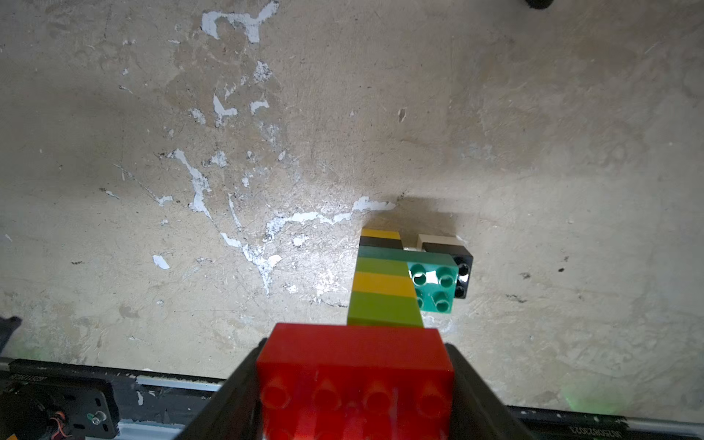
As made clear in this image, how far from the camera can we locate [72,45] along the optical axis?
0.20 metres

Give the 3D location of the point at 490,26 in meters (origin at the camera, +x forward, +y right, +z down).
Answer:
(0.169, 0.096, -0.123)

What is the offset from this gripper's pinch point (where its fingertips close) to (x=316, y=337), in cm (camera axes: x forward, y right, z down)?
(-0.6, -1.3, -1.1)

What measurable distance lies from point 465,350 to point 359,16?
0.903 ft

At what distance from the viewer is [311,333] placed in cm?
9.2

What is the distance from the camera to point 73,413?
28.9cm

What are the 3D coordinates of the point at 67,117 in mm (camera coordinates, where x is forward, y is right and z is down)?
(213, -244, -82)

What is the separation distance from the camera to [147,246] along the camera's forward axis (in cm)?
23.8

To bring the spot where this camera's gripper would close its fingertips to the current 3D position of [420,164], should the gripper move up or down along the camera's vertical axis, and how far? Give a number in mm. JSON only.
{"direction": "up", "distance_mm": 91}

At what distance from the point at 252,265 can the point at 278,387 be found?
0.17 m

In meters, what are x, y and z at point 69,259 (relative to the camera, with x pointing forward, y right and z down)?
(0.250, -0.285, 0.038)

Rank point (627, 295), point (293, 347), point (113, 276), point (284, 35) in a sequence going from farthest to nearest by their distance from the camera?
point (113, 276) > point (627, 295) > point (284, 35) > point (293, 347)

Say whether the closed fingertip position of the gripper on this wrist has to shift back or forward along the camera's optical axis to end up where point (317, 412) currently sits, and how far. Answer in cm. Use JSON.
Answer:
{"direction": "back", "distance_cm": 1.8}

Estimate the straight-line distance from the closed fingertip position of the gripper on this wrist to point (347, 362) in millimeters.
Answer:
18

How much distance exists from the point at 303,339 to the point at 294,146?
5.94 inches

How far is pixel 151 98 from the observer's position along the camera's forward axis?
0.20m

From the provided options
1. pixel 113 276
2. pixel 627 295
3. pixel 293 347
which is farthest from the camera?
pixel 113 276

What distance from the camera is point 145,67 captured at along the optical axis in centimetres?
19.7

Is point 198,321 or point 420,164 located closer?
point 420,164

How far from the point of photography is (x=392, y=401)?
0.242 ft

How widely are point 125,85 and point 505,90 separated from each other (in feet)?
0.97

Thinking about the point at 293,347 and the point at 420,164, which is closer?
the point at 293,347

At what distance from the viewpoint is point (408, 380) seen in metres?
0.08

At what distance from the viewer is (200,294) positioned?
0.806 ft

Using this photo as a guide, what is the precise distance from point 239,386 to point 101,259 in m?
0.28

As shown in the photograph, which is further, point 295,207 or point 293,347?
point 295,207

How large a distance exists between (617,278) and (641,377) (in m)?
0.10
